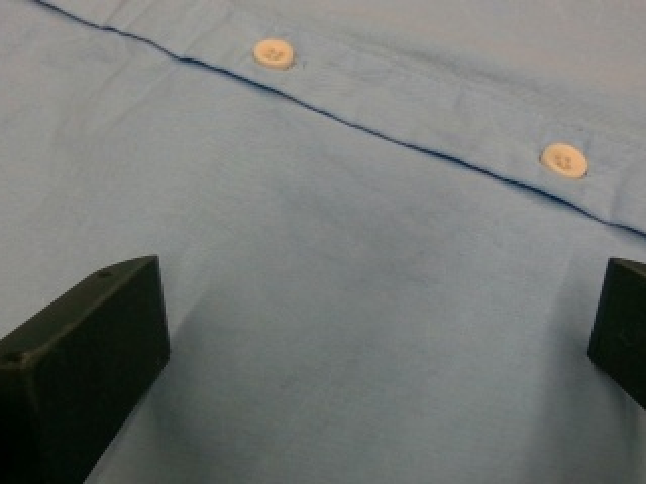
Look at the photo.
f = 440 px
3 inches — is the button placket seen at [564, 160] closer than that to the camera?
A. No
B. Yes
A. No
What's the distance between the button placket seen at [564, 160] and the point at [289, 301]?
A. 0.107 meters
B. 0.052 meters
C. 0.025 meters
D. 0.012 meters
A. 0.107 meters
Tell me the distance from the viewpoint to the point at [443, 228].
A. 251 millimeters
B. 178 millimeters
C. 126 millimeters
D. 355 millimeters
C. 126 millimeters
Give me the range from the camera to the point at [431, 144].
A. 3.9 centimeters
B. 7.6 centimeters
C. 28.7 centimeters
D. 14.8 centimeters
D. 14.8 centimeters
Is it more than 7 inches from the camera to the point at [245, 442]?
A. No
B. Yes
A. No
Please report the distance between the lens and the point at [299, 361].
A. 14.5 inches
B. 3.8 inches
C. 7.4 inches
B. 3.8 inches
